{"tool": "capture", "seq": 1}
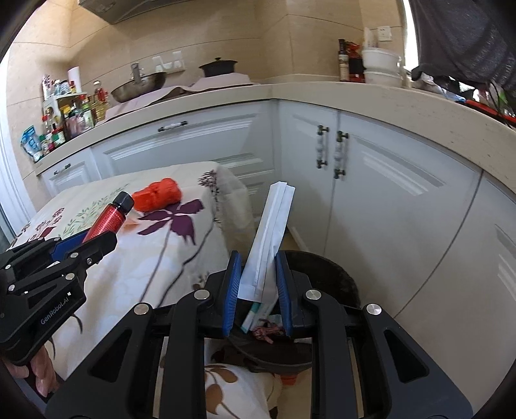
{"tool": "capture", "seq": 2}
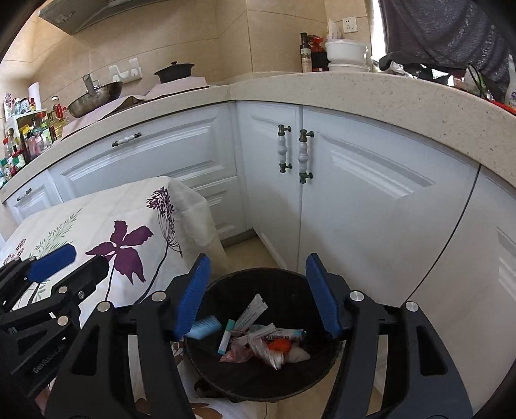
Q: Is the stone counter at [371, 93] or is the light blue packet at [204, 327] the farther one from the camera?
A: the light blue packet
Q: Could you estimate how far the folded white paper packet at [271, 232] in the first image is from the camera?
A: 13.3 cm
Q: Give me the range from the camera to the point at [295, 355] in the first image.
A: 32.3 cm
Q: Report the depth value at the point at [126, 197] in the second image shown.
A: 34.7 cm
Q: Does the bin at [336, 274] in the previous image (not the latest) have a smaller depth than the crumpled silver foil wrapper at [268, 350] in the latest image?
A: nope
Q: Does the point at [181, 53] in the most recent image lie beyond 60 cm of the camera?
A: yep
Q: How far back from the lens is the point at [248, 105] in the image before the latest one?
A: 69.6 cm
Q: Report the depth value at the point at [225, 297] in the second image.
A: 39.0 cm
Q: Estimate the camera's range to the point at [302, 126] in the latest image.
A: 38.7 cm
